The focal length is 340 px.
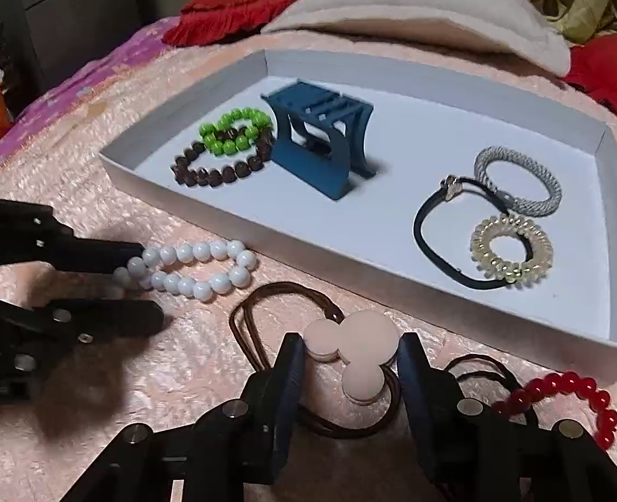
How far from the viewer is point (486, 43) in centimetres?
30.2

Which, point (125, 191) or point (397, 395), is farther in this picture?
point (125, 191)

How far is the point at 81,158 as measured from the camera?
279 millimetres

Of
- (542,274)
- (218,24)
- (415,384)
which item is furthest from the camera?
(218,24)

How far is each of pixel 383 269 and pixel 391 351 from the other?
1.19 inches

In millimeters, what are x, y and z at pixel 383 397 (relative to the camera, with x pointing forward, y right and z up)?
(115, 27, -54)

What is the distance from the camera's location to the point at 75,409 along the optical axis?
120 millimetres

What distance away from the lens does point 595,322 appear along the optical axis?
11.5 centimetres

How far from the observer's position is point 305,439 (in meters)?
0.108

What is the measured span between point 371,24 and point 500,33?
0.551 ft

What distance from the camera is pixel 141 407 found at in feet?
0.396

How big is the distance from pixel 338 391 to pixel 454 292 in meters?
0.056

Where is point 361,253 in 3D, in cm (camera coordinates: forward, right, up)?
(15.9, 2.5, -0.1)

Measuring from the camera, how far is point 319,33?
41.9 centimetres

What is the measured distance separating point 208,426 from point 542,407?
0.119m

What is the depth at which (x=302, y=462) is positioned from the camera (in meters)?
0.103

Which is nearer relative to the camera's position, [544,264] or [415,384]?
[415,384]
